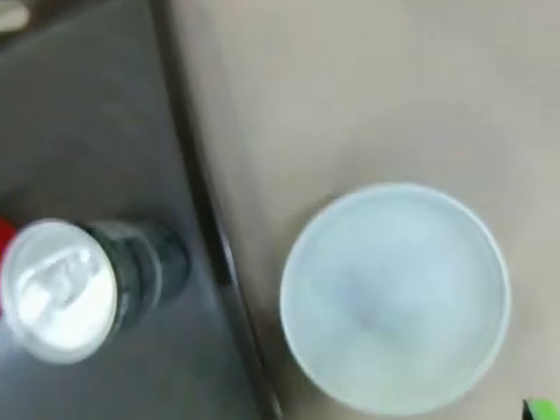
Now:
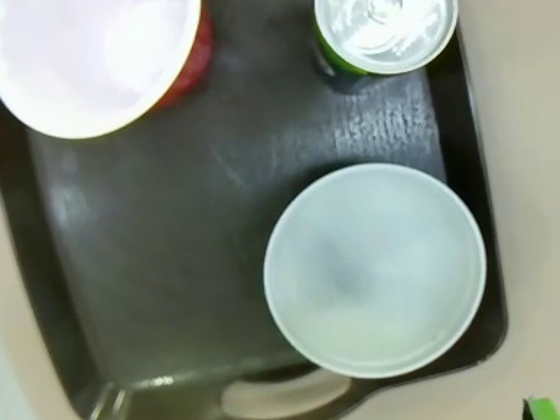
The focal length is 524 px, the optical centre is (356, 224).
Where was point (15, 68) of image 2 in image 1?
out of view
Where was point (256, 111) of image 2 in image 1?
hidden
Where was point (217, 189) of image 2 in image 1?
[51, 393]
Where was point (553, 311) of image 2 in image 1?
out of view
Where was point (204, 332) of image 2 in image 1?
out of view
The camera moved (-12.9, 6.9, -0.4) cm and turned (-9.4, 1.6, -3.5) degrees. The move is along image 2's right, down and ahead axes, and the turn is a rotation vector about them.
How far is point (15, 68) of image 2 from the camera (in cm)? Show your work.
In image 1: out of view, so can't triangulate
Depth: about 17.6 cm
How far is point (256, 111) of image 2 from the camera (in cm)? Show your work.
In image 1: hidden, so can't triangulate
Depth: about 29.0 cm
